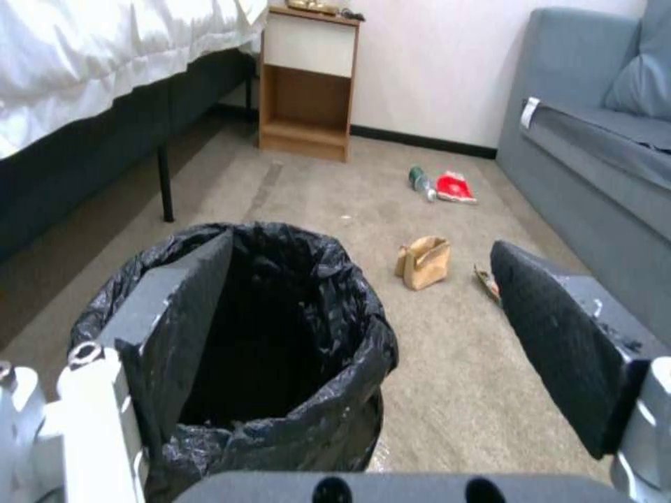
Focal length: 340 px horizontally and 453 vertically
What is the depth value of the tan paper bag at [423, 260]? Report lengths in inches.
About 35.6 in from the camera.
